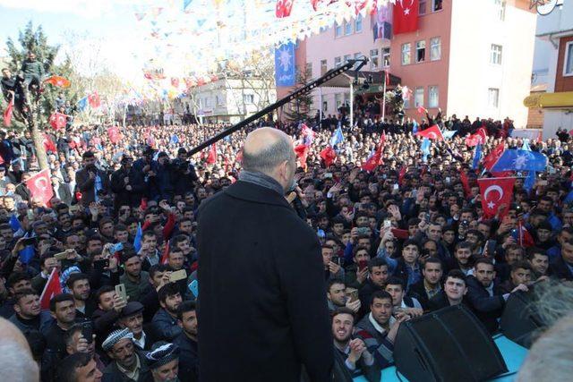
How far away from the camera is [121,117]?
206 ft

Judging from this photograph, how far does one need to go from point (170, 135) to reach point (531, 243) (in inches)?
966

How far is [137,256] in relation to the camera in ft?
16.6

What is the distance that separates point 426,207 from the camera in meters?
8.20

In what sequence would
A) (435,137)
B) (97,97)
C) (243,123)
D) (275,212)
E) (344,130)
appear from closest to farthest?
1. (275,212)
2. (243,123)
3. (435,137)
4. (344,130)
5. (97,97)

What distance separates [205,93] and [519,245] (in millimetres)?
55193

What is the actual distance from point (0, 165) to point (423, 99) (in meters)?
23.1

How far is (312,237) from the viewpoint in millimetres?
1487

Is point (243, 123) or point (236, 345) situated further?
point (243, 123)

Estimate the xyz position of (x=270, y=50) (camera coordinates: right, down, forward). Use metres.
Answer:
(-1.43, -12.87, 37.09)

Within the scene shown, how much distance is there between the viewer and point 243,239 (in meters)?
1.50

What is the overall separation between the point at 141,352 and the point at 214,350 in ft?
7.18

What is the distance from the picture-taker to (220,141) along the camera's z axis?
63.9 ft

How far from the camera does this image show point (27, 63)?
1084cm

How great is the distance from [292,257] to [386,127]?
20137mm

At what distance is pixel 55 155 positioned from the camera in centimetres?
1597

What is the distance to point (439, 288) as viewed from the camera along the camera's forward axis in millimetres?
4430

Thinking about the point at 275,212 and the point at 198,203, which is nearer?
the point at 275,212

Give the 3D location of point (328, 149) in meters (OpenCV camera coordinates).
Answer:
(1.38, -1.37, 13.46)

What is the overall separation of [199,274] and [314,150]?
577 inches

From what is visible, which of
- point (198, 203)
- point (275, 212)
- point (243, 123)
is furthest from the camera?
point (198, 203)

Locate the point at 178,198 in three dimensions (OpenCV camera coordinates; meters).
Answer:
(-2.44, 0.16, 9.17)

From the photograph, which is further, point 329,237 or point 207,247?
point 329,237
